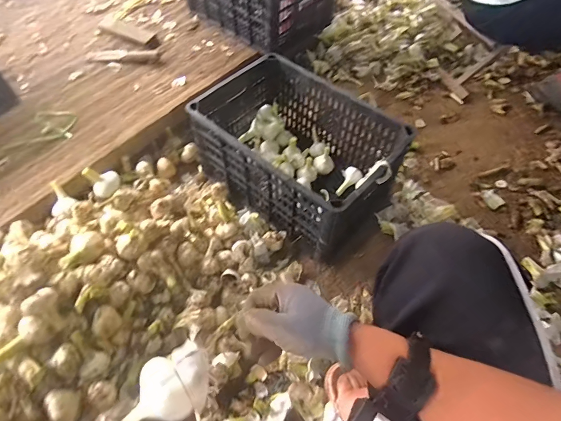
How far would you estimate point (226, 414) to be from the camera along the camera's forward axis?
66.4 centimetres

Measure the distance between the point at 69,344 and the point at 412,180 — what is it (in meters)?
0.876

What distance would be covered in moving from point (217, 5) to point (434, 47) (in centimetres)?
77.6

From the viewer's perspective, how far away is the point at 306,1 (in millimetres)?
1091

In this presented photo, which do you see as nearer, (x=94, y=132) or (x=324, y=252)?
(x=324, y=252)

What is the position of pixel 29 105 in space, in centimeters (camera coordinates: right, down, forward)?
(-72.2, -30.0, 102.1)

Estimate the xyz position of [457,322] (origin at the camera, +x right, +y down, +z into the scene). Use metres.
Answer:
(0.196, 0.124, 0.394)

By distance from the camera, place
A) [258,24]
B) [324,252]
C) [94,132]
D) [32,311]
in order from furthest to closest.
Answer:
[258,24] → [94,132] → [324,252] → [32,311]

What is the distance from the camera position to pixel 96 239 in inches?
27.79

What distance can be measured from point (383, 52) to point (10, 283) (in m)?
1.261

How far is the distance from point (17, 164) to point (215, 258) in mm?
574

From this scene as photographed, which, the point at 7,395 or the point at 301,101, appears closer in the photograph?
the point at 7,395

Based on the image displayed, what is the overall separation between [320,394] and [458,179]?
69.5 centimetres

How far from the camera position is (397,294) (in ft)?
1.389

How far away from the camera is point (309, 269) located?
83.4cm

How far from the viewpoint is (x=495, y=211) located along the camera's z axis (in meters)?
0.942

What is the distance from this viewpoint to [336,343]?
1.136ft

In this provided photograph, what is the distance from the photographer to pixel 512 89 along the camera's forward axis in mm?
1210

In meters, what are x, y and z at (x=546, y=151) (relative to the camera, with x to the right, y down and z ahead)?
(0.783, -0.173, 1.047)

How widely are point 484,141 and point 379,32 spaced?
1.797ft

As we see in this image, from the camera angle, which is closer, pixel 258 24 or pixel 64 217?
pixel 64 217

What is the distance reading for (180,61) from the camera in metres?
1.134

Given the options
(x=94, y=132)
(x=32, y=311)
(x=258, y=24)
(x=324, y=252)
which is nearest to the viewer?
(x=32, y=311)
